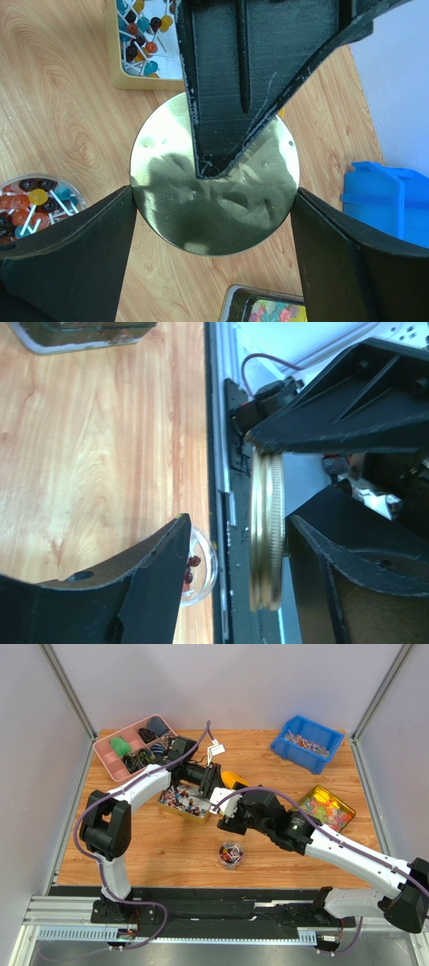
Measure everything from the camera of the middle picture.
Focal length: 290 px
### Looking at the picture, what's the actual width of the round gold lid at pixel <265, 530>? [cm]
1.3 cm.

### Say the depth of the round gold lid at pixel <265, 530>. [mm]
110 mm.

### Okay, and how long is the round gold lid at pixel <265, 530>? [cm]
6.4 cm.

